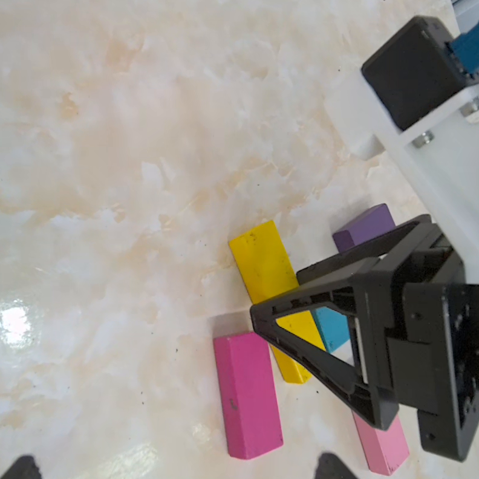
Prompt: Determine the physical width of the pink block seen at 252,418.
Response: 1.2 inches.

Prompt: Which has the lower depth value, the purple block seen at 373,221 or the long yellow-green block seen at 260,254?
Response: The long yellow-green block.

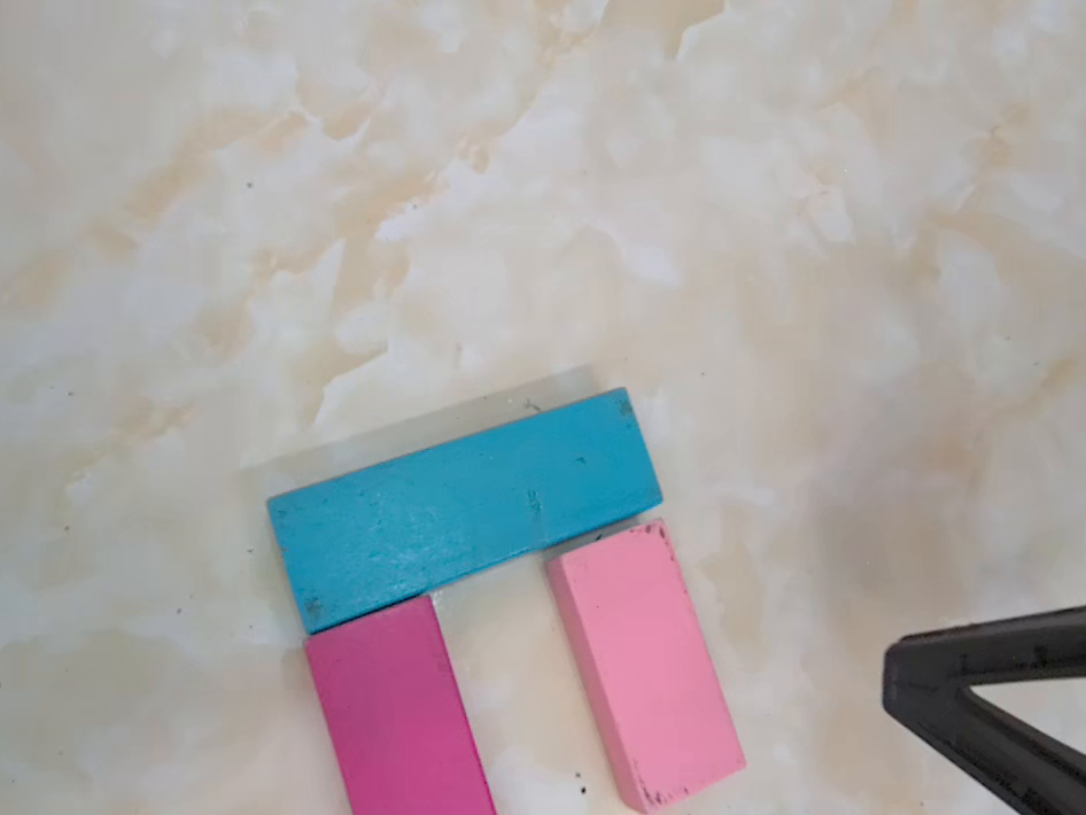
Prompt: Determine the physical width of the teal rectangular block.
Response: 1.1 inches.

